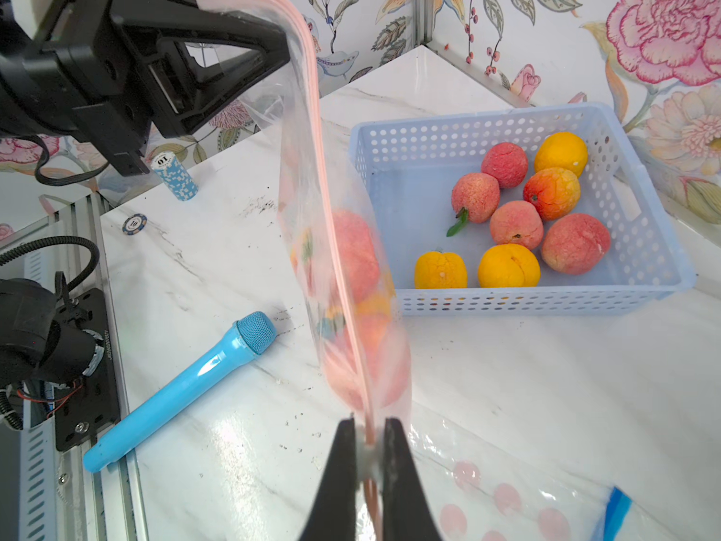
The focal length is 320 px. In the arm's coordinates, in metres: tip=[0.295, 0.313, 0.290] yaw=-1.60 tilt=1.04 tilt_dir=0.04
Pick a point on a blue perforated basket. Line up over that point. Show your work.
Blue perforated basket: at (539, 302)
Spot straight below the gripper: (398, 469)
Gap right in the image: about 0.155 m
Gap up in the image: about 0.138 m
Image right, in the arm's axes = (cos(yaw), sin(yaw)) = (cos(-1.60), sin(-1.60)) = (-0.029, -1.000)
Image up, in the arm's axes = (-sin(yaw), cos(yaw)) = (1.000, -0.029)
Move = gap right * image right + gap up * image up = 0.155 * (-0.029, -1.000) + 0.138 * (1.000, -0.029) = (0.134, -0.159) m
New position = tip + move = (0.295, 0.313) + (0.134, -0.159) = (0.429, 0.154) m
Length of the move = sqrt(0.134^2 + (-0.159)^2) = 0.208 m
Already lined up (within 0.02 m)? 0.208 >= 0.02, so no
